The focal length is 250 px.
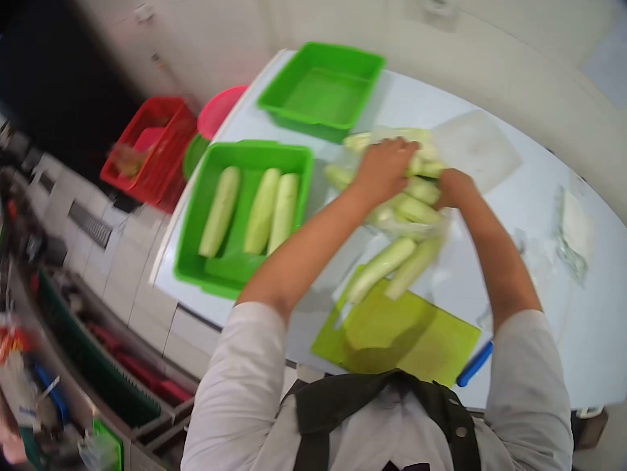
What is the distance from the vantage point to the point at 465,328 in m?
0.44

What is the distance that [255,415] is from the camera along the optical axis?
0.18 m

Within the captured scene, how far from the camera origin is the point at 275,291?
0.991 feet

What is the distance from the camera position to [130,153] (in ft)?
3.63

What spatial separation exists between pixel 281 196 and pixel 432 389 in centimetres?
43.2

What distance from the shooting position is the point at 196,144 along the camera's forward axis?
1085 millimetres

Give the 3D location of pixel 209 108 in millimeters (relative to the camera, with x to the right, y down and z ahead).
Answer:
(-435, -526, 884)

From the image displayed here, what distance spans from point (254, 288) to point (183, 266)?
0.23m

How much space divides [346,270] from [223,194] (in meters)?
0.31

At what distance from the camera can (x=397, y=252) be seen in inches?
17.84

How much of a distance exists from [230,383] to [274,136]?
1.943 feet

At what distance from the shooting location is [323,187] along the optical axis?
0.55 m

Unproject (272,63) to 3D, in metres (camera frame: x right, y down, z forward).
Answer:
(-0.140, -0.564, 0.675)

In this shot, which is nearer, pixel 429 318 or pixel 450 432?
pixel 450 432

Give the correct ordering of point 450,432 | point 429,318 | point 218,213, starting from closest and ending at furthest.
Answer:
1. point 450,432
2. point 429,318
3. point 218,213

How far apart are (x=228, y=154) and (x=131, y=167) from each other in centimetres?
104.3

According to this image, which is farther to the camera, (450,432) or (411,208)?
(411,208)

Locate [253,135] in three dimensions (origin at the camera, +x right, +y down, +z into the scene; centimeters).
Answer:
(-16.6, -27.1, 63.3)

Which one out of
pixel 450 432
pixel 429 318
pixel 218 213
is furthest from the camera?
pixel 218 213

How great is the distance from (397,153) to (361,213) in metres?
0.11

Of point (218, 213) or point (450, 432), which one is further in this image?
point (218, 213)

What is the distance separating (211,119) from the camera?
0.89m

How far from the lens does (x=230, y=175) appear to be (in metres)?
0.52
